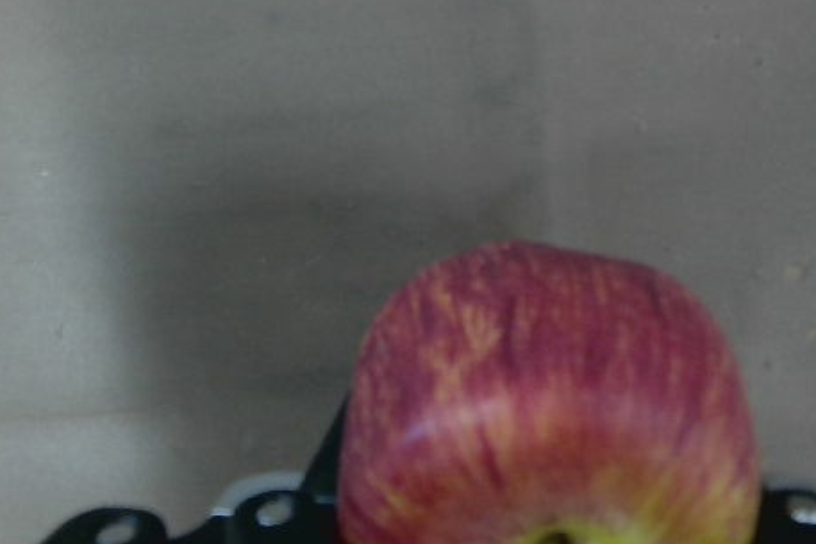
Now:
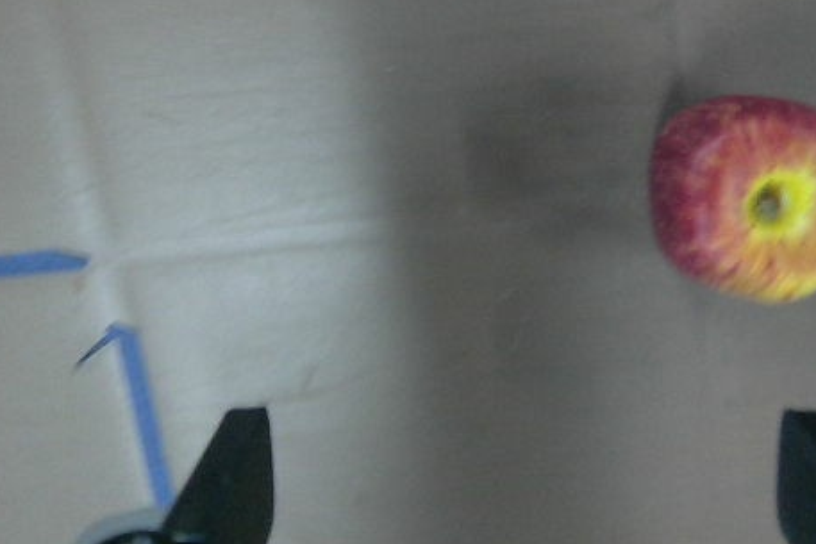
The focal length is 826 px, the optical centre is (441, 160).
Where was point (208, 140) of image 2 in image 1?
out of view
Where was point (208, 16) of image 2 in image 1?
out of view
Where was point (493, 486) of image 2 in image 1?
out of view
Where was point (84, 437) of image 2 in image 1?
out of view
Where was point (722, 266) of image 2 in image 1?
out of view
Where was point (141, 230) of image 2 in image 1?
out of view
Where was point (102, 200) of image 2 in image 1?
out of view
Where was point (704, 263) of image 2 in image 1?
out of view
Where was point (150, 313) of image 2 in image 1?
out of view
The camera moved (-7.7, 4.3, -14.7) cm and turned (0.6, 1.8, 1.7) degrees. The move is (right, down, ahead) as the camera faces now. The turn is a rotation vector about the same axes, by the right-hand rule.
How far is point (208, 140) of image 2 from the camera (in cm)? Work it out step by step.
In image 1: out of view, so can't triangulate
Estimated depth ≈ 32.3 cm
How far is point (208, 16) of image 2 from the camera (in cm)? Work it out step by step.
In image 1: out of view, so can't triangulate
Estimated depth ≈ 31.5 cm
